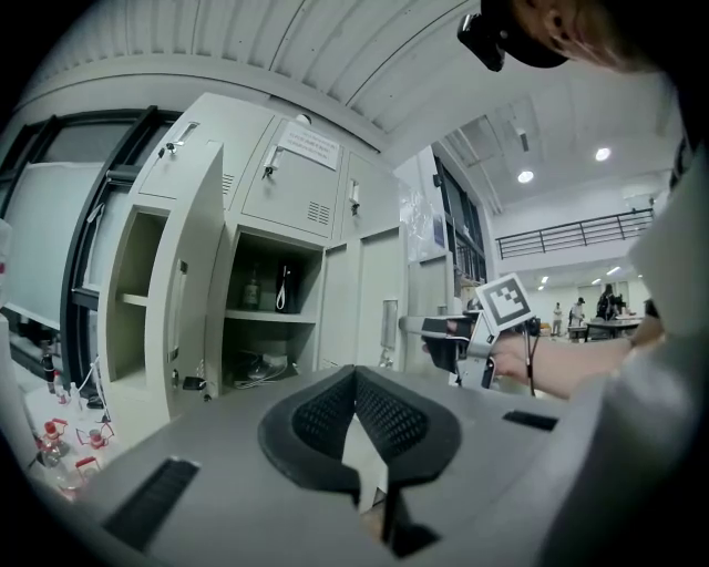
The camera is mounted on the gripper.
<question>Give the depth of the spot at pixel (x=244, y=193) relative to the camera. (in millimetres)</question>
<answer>363mm</answer>
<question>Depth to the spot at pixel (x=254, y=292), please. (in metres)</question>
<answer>0.646m</answer>
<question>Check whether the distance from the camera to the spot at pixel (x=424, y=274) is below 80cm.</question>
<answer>Yes</answer>
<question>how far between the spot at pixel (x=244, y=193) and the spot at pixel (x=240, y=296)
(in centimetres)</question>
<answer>43.5cm</answer>
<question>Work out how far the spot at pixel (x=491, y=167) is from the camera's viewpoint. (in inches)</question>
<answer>131.8in</answer>
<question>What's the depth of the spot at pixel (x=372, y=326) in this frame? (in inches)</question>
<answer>13.1in</answer>
